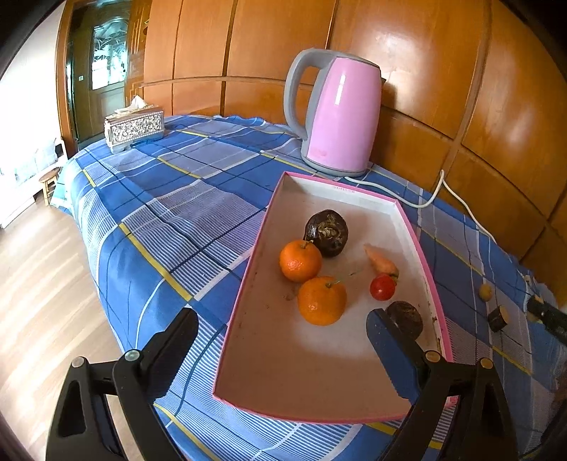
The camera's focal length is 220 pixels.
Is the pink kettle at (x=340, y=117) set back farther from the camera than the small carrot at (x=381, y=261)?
Yes

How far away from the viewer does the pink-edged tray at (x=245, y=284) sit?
Approx. 6.6 inches

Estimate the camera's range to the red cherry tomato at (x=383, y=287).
Approx. 7.4 inches

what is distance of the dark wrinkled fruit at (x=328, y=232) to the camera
Approx. 8.4 inches

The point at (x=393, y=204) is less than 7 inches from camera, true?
No

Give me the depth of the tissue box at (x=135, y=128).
Approx. 16.1 inches

